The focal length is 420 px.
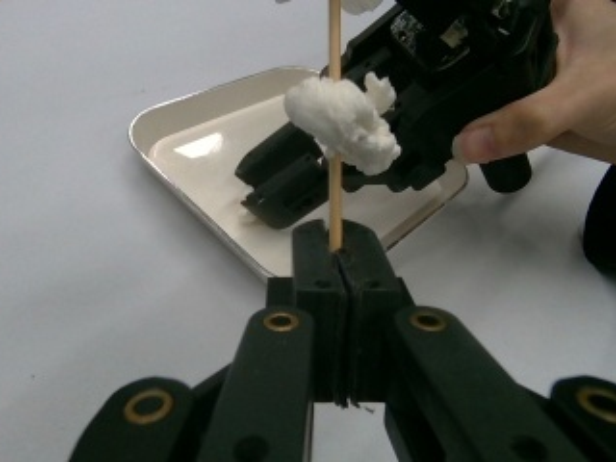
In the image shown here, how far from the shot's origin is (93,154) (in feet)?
0.73

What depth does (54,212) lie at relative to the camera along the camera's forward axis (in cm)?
19.2

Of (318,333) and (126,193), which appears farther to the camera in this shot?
(126,193)

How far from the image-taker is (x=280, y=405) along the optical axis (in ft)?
0.17

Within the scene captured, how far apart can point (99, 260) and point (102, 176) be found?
0.186ft

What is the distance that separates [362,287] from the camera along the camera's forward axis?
7.9 centimetres

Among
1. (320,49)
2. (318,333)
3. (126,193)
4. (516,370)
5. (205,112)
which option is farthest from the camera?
(320,49)

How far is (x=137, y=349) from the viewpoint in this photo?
0.513 feet

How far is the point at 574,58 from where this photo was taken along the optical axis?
0.17 m

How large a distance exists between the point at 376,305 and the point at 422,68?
0.414 ft

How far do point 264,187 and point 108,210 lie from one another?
0.08 m

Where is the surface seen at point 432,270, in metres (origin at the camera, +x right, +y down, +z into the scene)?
(0.062, 0.020, 0.212)

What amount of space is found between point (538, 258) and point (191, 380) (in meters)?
0.19

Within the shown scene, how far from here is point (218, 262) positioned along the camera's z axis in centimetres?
19.1

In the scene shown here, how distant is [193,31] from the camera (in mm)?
345

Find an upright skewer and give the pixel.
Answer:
(335, 205)

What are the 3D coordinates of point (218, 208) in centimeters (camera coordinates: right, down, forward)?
(-4.6, -1.1, 21.0)

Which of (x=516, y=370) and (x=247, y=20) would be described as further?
(x=247, y=20)
